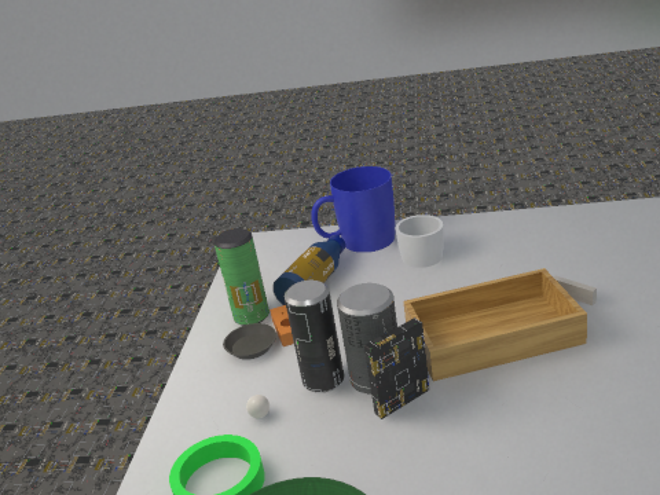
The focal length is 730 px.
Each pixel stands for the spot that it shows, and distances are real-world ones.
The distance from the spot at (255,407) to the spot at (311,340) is 10.2 cm.
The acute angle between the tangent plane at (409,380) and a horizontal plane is 90 degrees.
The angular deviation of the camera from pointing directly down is 62 degrees.
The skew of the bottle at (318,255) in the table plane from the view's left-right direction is 62 degrees.
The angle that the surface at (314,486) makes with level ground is 39 degrees.
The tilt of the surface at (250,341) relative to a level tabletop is 1 degree.
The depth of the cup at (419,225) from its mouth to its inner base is 5.1 cm.
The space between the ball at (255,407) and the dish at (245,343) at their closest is 9.2 cm.
